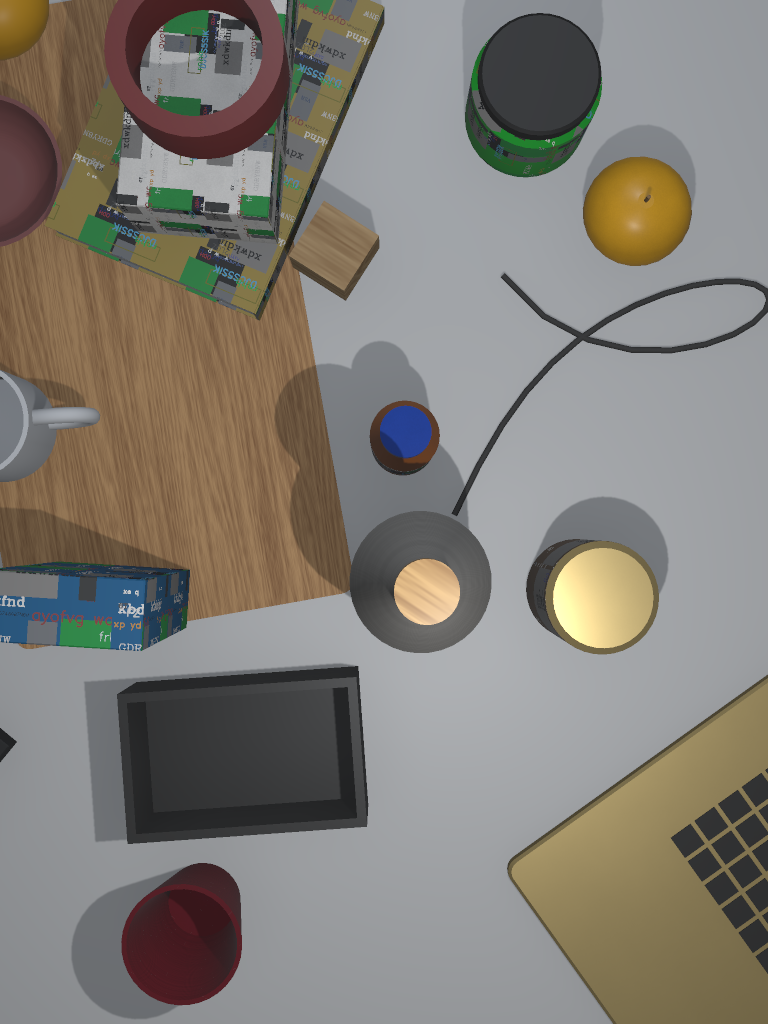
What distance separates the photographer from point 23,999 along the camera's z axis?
95.0 cm

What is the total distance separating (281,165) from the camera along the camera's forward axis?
2.943 ft

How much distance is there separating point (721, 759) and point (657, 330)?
285mm

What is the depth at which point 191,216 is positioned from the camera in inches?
33.75

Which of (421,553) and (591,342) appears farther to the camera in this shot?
(591,342)

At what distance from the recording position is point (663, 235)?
899 millimetres

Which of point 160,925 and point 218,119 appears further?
point 160,925

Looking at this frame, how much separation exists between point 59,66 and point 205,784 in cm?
48.6

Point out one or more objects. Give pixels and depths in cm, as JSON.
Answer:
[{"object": "bin", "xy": [243, 755], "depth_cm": 94.9}, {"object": "bottle", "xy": [420, 582], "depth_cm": 65.2}]

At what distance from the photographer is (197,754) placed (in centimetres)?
94.9

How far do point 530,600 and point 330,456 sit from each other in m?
0.16

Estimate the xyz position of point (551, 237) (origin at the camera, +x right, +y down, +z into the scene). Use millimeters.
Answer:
(111, -182, 955)

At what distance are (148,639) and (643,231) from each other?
1.293 ft

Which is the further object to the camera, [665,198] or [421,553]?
[665,198]

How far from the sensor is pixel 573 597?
0.83m

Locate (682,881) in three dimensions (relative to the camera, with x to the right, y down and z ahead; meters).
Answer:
(0.195, 0.241, 0.939)

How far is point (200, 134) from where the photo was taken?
793 millimetres

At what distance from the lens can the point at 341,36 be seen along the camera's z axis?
0.92 m
